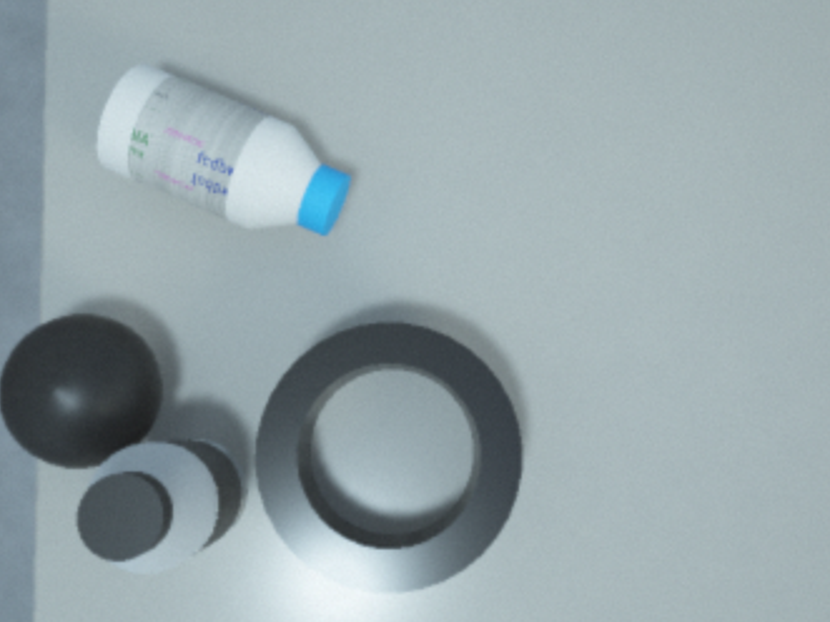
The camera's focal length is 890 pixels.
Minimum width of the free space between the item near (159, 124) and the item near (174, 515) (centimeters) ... 9.7
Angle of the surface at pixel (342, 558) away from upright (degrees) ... 89
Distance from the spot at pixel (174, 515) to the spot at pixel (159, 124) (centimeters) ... 16.6
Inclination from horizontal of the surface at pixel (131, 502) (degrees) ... 0
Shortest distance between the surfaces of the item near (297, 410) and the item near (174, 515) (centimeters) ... 1.3
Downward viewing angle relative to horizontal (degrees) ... 83
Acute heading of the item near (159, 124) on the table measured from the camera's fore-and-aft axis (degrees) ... 67
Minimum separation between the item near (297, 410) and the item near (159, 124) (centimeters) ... 4.6
